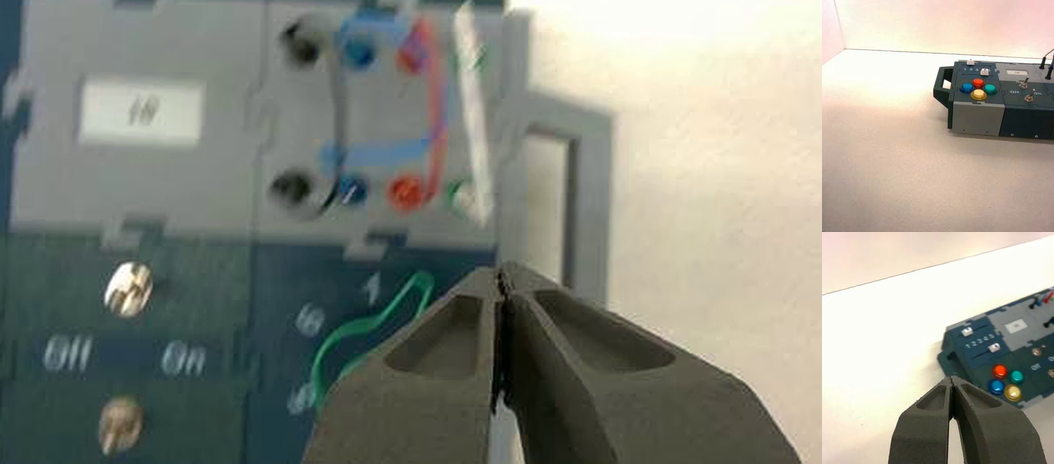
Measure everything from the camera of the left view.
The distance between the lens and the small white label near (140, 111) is 0.299 m.
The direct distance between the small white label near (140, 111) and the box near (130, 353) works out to 0.100 m.
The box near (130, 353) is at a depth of 0.304 m.
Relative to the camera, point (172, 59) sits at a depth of 0.298 m.
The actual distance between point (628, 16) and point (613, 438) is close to 0.344 m.
